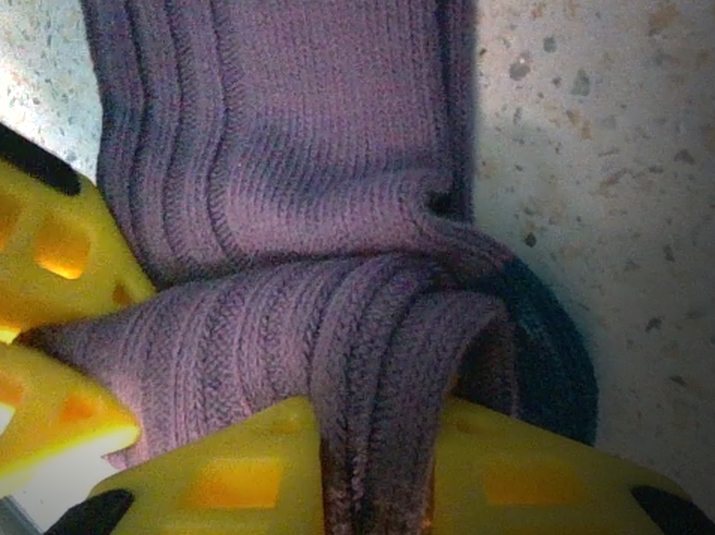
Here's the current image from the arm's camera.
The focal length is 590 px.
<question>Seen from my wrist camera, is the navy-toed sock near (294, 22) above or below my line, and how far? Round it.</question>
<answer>up by 6 cm</answer>
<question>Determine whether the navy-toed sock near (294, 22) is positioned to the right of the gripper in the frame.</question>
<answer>no</answer>
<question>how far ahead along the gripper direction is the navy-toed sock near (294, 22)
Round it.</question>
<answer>4 cm</answer>
